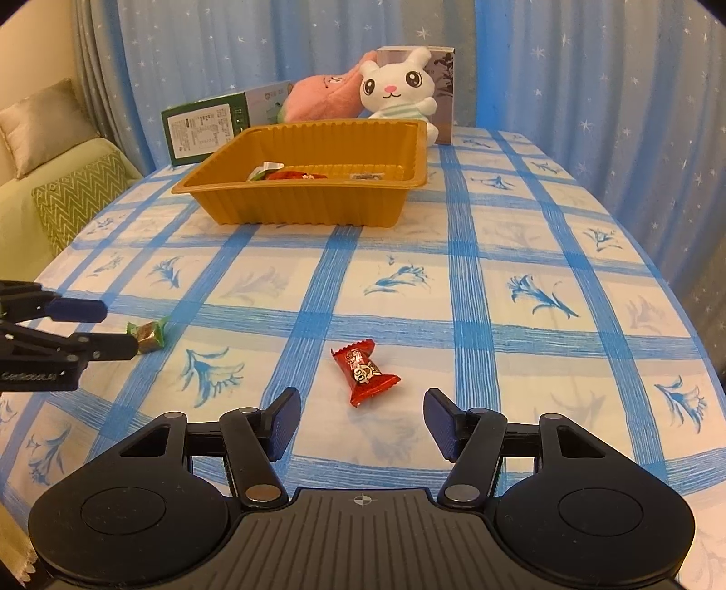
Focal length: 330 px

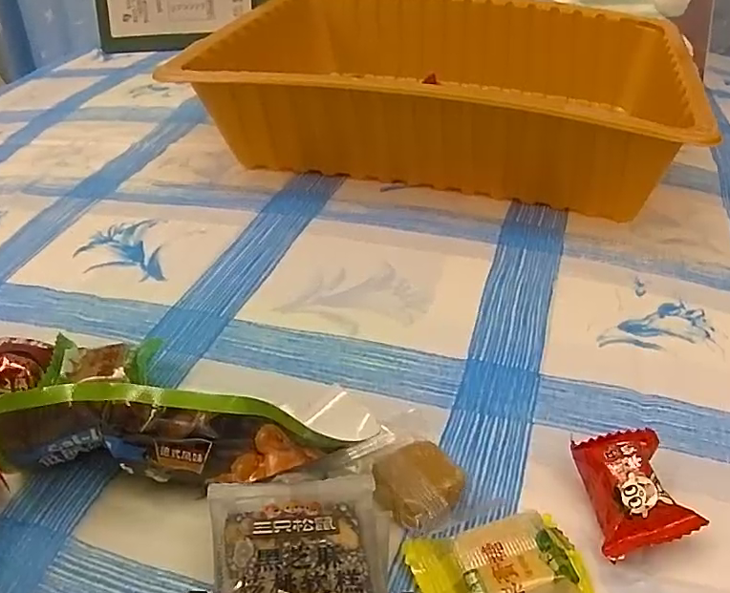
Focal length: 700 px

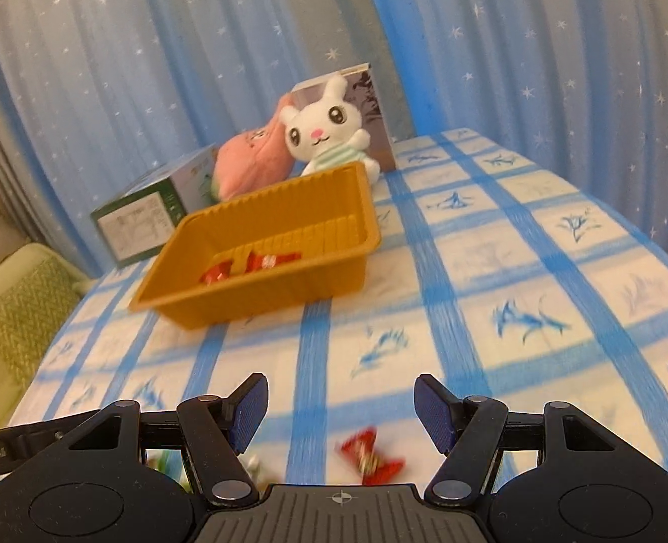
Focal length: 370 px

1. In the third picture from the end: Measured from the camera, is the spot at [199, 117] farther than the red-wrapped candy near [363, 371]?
yes
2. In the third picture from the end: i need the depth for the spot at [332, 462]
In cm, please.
17.1cm
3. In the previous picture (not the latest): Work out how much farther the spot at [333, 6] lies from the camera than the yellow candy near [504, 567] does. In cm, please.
33.2cm
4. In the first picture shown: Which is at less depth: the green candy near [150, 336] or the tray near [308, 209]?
the green candy
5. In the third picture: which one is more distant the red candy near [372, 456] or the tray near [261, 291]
the tray
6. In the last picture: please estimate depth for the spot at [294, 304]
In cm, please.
38.0cm
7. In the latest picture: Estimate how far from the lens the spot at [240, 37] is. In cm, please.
76.2cm
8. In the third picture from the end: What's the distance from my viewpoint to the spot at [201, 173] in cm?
35.2cm
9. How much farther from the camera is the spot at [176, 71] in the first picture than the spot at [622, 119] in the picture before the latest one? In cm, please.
56.3cm
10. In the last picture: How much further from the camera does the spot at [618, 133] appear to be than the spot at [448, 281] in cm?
30.4cm
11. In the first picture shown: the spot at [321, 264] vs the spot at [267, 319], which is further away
the spot at [321, 264]
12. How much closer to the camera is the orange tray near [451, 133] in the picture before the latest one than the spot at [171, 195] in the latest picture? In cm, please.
26.1cm
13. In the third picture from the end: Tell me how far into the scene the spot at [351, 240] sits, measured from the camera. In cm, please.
32.8cm
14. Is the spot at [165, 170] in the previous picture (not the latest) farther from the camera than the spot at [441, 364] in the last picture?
yes
